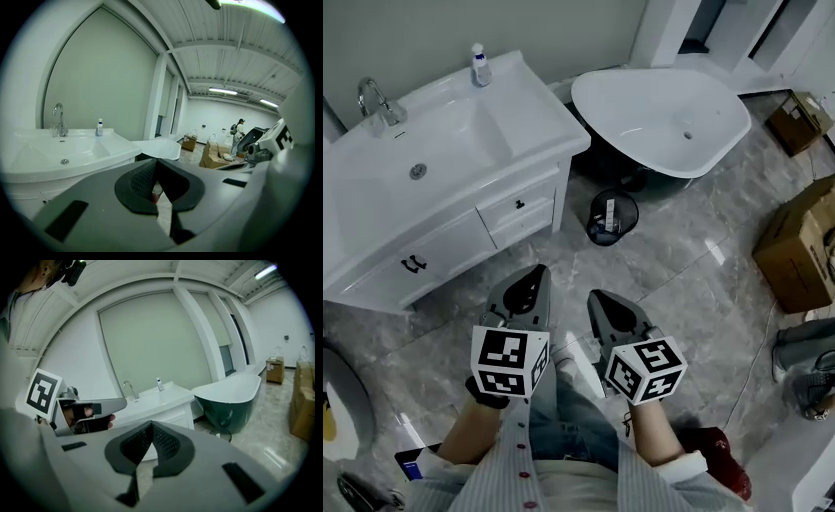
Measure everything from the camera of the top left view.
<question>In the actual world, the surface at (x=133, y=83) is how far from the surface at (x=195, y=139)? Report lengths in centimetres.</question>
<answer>241.6 cm</answer>
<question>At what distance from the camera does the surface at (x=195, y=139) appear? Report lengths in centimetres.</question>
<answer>233.4 cm</answer>
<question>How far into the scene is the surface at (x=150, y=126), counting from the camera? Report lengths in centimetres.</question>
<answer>143.2 cm</answer>
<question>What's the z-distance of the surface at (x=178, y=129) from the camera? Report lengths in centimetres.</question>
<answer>302.1 cm</answer>
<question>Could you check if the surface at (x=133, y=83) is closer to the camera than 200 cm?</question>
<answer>yes</answer>
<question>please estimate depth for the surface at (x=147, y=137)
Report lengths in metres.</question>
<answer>1.461 m</answer>
